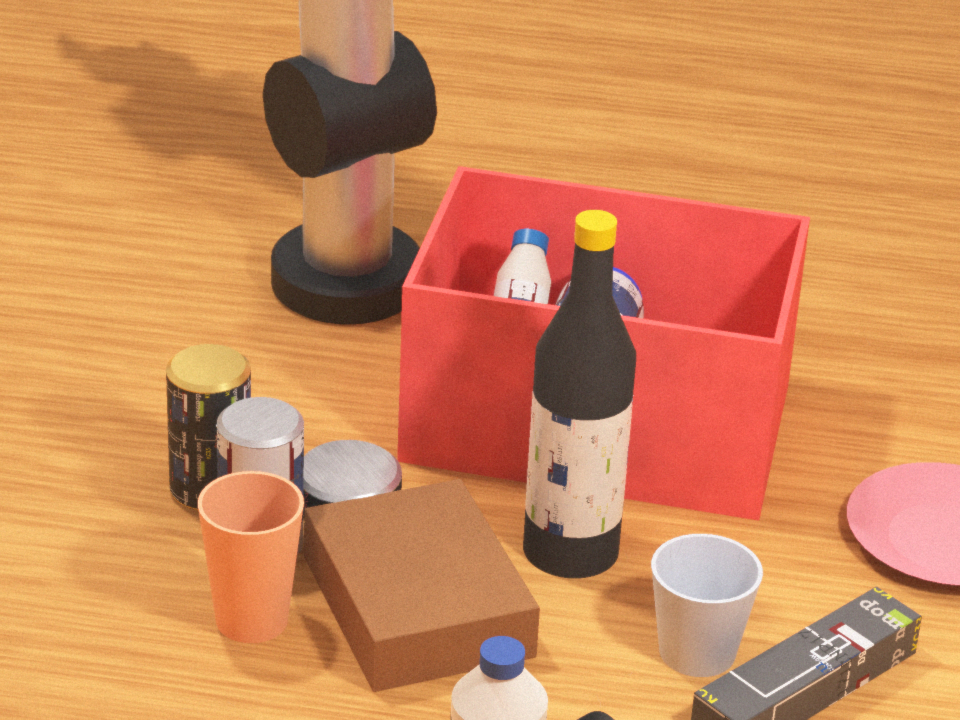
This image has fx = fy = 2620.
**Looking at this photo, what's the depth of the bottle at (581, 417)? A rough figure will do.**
around 6 feet

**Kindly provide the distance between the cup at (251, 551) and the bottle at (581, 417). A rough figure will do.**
around 1 foot

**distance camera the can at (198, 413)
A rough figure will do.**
around 7 feet

